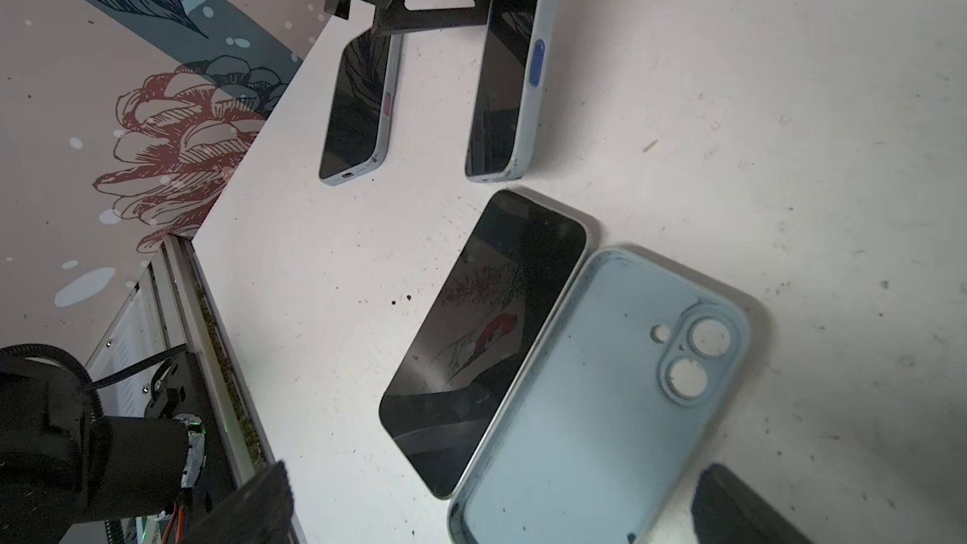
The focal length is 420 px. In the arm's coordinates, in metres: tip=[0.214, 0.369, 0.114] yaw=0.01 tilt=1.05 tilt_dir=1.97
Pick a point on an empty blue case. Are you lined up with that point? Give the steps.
Empty blue case: at (582, 435)
Spot straight below the gripper: (621, 477)
Error right in the image ≈ -0.014 m
Error up in the image ≈ 0.015 m
Image right, in the arm's axes = (cos(yaw), sin(yaw)) = (cos(0.01), sin(0.01)) = (1.000, 0.010)
Image up, in the arm's axes = (-sin(yaw), cos(yaw)) = (-0.010, 1.000)
Move = error right * image right + error up * image up = -0.014 * (1.000, 0.010) + 0.015 * (-0.010, 1.000) = (-0.014, 0.015) m
Goal = tip + move = (0.214, 0.369) + (-0.014, 0.015) = (0.200, 0.384) m
Length of the move = sqrt((-0.014)^2 + 0.015^2) = 0.021 m
Lined up (within 0.02 m)? 0.021 >= 0.02, so no
